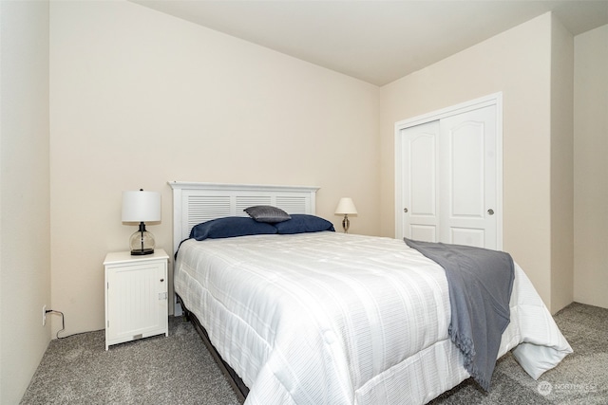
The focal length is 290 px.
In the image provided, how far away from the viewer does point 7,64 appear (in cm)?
145

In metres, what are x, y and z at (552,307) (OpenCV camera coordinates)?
(2.31, 0.98, 2.69)

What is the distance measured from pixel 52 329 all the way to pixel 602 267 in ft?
16.4

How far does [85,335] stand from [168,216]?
1.11 meters

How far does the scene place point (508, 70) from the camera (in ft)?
9.62

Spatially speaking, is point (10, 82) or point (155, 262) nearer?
point (10, 82)

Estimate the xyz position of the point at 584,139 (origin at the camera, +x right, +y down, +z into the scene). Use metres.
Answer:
(2.91, -0.65, 2.99)

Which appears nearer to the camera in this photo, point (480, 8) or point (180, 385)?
point (180, 385)

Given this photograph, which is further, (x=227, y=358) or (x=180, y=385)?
(x=180, y=385)

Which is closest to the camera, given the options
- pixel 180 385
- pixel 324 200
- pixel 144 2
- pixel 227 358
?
pixel 227 358

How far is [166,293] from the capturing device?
2186 mm

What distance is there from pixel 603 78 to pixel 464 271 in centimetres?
310

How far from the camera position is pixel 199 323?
197 centimetres

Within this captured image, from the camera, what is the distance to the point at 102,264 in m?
2.41

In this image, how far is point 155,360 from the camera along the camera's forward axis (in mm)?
1871

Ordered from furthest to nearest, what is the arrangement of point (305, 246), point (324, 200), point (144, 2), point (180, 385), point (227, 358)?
1. point (324, 200)
2. point (144, 2)
3. point (305, 246)
4. point (180, 385)
5. point (227, 358)

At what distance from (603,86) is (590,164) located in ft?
2.54

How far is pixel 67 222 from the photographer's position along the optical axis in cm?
229

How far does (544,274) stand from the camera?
2676mm

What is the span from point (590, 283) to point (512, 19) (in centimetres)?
278

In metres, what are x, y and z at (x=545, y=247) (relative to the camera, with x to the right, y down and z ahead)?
(2.24, 0.41, 2.67)

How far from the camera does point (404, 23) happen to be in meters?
2.84

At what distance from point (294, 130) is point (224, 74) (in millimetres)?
990
